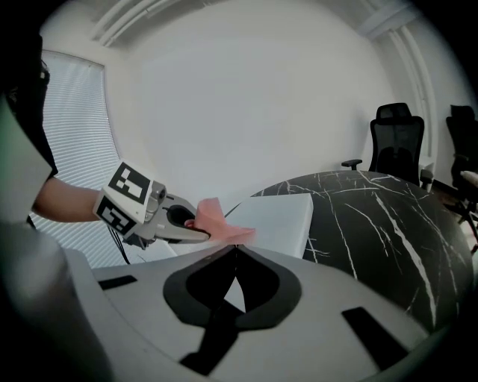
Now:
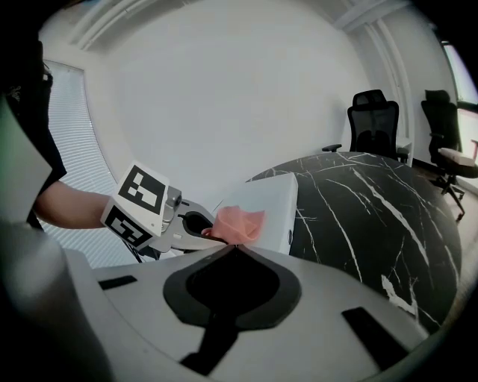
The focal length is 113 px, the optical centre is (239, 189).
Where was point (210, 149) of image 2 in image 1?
[224, 154]
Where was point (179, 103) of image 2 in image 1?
[196, 105]
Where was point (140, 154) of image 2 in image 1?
[154, 153]
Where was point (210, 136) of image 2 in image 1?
[226, 141]
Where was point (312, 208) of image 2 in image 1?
[325, 239]
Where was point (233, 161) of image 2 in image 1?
[246, 169]
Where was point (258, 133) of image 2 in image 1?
[275, 141]
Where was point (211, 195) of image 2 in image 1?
[221, 201]
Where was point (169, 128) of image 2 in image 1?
[184, 130]
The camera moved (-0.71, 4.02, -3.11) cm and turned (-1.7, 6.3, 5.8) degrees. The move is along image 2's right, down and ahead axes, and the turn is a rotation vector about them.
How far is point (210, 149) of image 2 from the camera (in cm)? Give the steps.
Match in image 1: (224, 154)
Lens distortion: small
With the camera's turn undone = (224, 154) rotated by (1.7, -6.3, -5.8) degrees = (207, 152)
Shift in x = 207 - 210 = -3 px, too small to triangulate
Depth by eye ≈ 85.2 cm
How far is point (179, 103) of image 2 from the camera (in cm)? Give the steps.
Match in image 1: (196, 105)
Lens distortion: too large to triangulate
Depth by eye ≈ 69.5 cm
